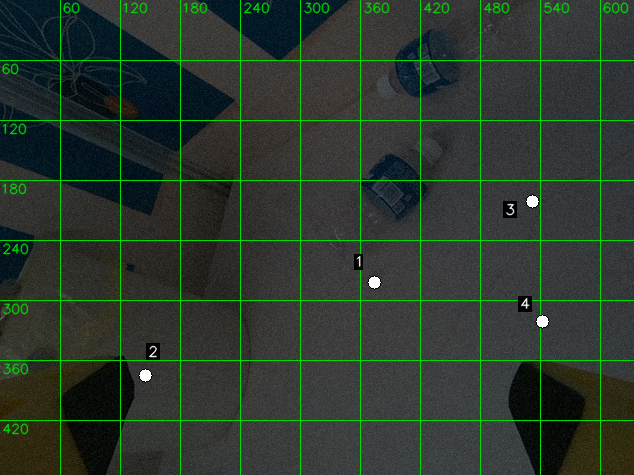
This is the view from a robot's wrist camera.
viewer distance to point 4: 295 millimetres.
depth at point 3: 334 millimetres.
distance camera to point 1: 439 millimetres.
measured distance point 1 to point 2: 285 millimetres.
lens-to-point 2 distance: 448 millimetres.
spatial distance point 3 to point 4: 104 millimetres.
